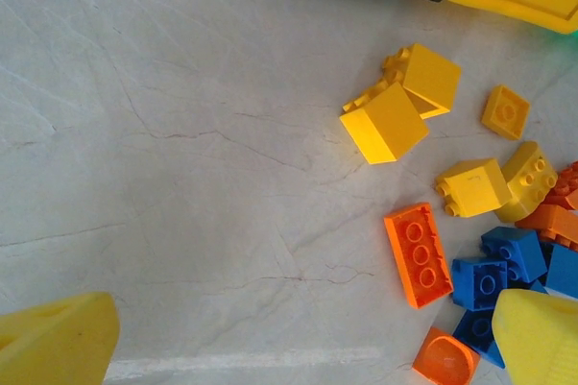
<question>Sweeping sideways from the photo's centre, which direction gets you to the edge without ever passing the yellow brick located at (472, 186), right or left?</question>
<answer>left</answer>
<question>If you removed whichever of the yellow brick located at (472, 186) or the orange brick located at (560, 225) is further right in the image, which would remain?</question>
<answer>the yellow brick</answer>
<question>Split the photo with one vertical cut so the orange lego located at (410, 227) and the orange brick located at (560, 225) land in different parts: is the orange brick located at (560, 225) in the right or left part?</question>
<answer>right</answer>
